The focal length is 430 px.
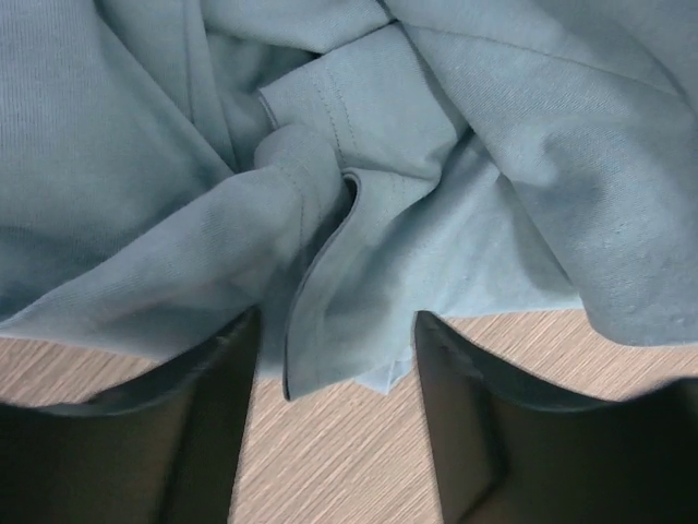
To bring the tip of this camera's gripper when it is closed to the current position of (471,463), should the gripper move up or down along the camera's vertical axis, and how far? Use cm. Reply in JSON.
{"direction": "down", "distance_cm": 2.2}

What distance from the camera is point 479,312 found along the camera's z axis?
0.21 meters

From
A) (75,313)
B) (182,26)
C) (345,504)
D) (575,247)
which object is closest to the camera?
(75,313)

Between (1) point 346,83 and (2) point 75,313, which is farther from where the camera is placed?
(1) point 346,83

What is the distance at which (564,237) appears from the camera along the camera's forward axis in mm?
157

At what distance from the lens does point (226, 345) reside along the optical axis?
0.11 meters

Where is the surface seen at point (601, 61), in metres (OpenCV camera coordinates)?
(0.074, -0.060, 0.125)

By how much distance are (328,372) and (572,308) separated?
13.6 cm

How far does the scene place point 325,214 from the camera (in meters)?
0.14

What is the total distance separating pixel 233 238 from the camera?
115 mm

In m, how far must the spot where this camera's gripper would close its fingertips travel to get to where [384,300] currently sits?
0.02

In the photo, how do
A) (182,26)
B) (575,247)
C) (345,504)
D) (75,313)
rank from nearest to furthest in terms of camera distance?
(75,313), (182,26), (575,247), (345,504)

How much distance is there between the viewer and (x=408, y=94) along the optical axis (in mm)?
151

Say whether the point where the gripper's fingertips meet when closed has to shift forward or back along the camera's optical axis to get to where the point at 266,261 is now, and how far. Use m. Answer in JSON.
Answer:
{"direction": "back", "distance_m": 0.020}

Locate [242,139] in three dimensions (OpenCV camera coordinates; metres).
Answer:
(-0.036, -0.042, 0.144)

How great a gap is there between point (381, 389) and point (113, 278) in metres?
0.14

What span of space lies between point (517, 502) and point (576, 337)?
0.19 metres

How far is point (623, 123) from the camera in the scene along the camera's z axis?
0.437 ft

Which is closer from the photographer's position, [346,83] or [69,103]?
[69,103]

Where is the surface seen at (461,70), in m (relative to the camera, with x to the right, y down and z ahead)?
(0.036, -0.063, 0.138)

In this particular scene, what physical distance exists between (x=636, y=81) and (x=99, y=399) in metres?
0.16

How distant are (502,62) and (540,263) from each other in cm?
9.8

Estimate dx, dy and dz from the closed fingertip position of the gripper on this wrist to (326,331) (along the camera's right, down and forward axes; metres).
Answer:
(-0.005, 0.006, 0.009)

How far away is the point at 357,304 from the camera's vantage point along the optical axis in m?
0.16

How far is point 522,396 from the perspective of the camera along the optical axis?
7.3cm

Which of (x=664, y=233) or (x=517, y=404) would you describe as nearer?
(x=517, y=404)

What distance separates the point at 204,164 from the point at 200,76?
0.03 m
